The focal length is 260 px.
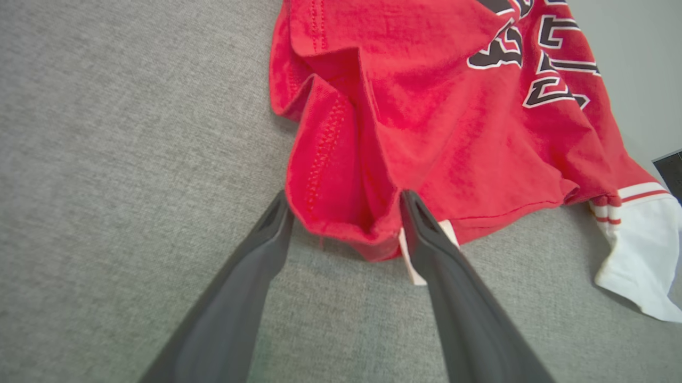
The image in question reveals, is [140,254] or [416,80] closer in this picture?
[140,254]

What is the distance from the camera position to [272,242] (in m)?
0.076

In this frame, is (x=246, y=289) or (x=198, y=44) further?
(x=198, y=44)

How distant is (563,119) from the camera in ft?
0.636

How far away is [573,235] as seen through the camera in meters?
0.180

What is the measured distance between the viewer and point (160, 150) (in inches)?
3.89

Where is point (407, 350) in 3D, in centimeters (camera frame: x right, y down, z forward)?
(2.8, 7.1, 10.8)

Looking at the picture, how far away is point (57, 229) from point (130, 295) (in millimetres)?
32

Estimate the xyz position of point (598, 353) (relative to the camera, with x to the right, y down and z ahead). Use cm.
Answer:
(16.0, 10.6, 15.0)

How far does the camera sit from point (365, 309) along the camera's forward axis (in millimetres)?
107

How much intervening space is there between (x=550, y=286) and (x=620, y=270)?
0.063m

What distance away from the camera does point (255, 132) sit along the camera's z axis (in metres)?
0.116

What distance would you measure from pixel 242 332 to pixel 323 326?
4.7cm

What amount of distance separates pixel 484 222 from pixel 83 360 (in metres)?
0.165

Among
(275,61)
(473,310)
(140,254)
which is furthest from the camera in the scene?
(275,61)

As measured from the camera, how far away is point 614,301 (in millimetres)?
174

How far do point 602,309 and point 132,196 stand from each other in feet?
0.903

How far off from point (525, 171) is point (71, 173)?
0.227 meters

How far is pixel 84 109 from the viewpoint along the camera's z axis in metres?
0.094

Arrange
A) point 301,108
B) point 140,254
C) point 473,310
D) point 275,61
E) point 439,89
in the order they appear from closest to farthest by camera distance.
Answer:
point 473,310 < point 140,254 < point 301,108 < point 275,61 < point 439,89

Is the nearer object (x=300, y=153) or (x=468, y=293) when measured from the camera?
(x=468, y=293)

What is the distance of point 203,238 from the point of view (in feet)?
0.310

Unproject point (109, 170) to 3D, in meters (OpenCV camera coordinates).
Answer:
(-0.083, -0.005, 0.090)
